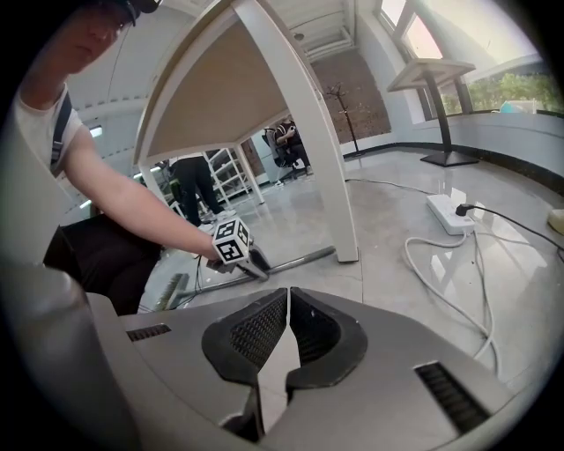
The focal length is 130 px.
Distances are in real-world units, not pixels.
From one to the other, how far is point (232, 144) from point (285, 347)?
4.381ft

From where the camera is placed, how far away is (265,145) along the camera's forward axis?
8.440ft

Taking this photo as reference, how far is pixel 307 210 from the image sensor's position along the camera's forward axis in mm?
785

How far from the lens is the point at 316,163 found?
0.757 ft

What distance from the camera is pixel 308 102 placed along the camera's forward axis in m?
0.177

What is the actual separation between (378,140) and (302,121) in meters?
3.178

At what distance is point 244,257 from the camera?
305 mm

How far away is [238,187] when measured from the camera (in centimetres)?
363.7

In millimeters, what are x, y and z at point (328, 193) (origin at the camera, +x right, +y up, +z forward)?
(80, 62, 254)

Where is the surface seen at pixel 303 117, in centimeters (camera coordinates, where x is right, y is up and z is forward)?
(2.8, 18.4, 19.4)

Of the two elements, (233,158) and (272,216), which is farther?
(233,158)

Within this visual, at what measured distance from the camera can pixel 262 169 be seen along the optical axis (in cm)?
348.3

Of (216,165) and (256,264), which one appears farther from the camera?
(216,165)

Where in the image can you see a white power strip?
(448, 211)

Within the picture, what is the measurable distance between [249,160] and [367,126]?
2.995 meters

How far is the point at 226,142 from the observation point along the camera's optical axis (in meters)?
0.941

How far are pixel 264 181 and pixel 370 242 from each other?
3631 mm

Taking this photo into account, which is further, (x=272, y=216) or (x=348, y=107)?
(x=348, y=107)
